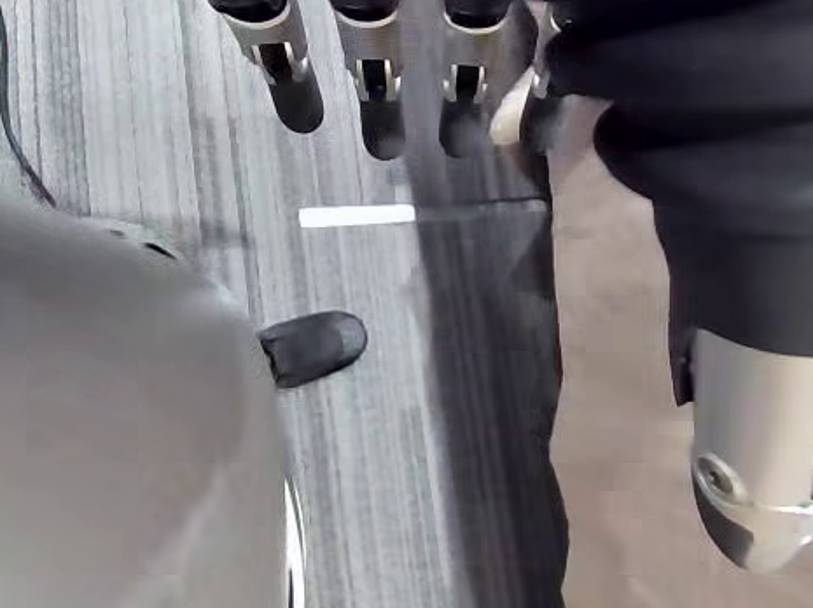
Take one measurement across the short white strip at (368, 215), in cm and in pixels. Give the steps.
Real size: about 12.7 cm
Endpoints: (299, 218), (414, 214)
Size in pixels = sqrt((414 - 299)^2 + (218 - 214)^2) = 115 px
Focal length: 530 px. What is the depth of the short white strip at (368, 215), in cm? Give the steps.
Depth = focal length * real size / size in pixels = 530 * 12.7 / 115 = 58.5 cm
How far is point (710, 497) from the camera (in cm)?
8.5
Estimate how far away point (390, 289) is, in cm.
59.5
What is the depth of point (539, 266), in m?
0.66
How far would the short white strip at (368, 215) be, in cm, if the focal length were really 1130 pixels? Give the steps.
Depth = focal length * real size / size in pixels = 1130 * 12.7 / 115 = 124.8 cm
